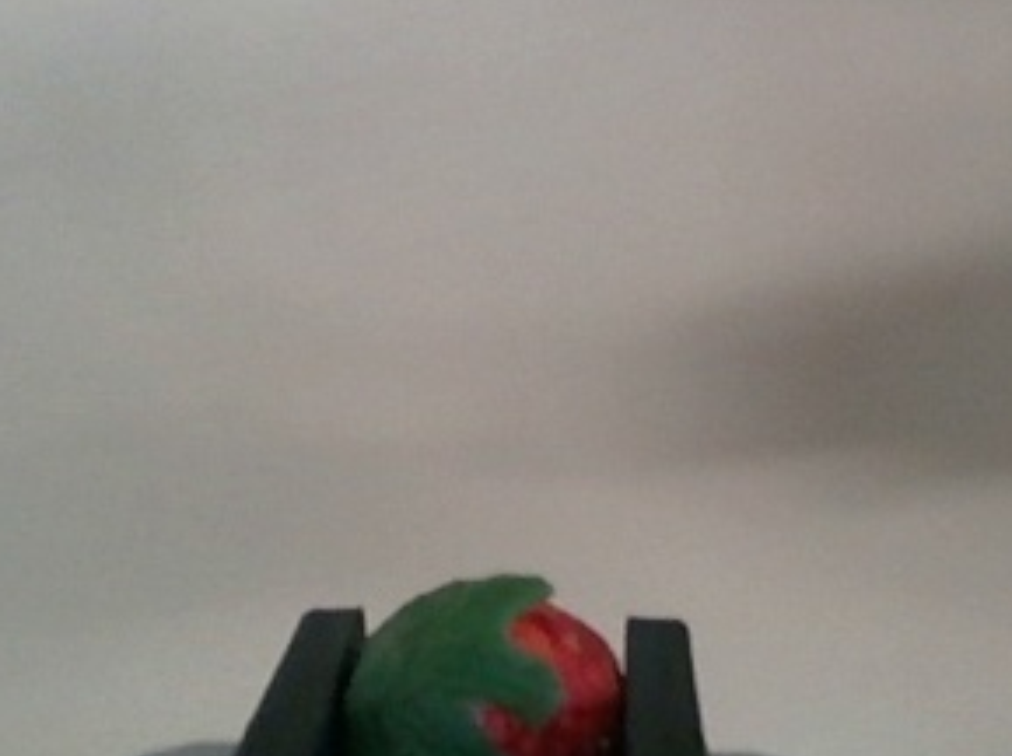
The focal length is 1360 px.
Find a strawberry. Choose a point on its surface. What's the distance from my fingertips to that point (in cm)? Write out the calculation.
Where the fingertips would meet: at (500, 694), depth: about 16.4 cm
Strawberry: at (484, 694), depth: about 13.0 cm
Ahead = object depth - fingertip depth = 13.0 - 16.4 = -3.4 cm
Right of the fingertips: about 0.1 cm
Down from the fingertips: about -1.2 cm
Distance = sqrt(ahead^2 + right^2 + down^2) = sqrt((-3.4)^2 + 0.1^2 + (-1.2)^2) = 3.6 cm
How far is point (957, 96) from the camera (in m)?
0.21
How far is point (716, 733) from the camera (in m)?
0.27
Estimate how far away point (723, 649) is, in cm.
25.9
